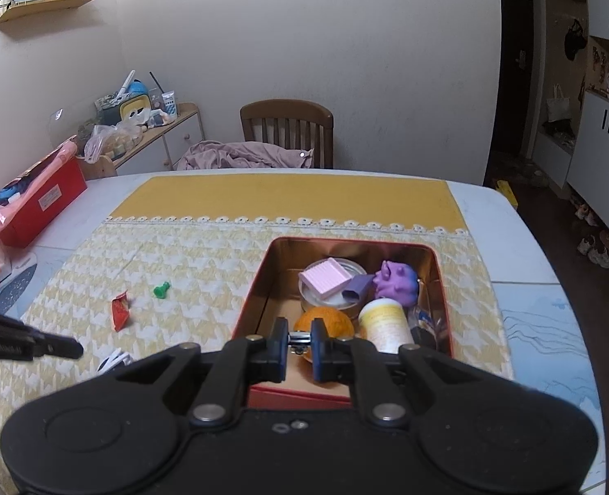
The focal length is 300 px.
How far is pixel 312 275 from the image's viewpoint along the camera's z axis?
33.2cm

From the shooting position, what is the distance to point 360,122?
46.40 inches

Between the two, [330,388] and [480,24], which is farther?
[480,24]

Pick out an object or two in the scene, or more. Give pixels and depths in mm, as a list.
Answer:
- red tin (255, 297): 296 mm

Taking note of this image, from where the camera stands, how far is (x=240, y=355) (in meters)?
0.083

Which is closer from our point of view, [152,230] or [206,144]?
[152,230]

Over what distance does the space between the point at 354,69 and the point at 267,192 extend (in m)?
0.810

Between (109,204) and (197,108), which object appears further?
(197,108)

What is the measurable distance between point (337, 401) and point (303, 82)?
3.910 feet

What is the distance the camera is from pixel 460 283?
353mm

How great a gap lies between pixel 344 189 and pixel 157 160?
2.513 ft

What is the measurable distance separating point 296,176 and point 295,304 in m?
0.329

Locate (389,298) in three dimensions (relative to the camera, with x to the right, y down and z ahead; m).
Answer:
(0.081, 0.049, 0.281)

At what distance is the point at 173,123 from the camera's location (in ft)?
3.473

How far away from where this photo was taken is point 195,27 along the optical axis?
981 mm

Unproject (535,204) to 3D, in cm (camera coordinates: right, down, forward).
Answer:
(175.5, -33.6, 182.0)

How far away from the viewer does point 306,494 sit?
3.6 cm

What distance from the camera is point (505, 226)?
17.45 inches
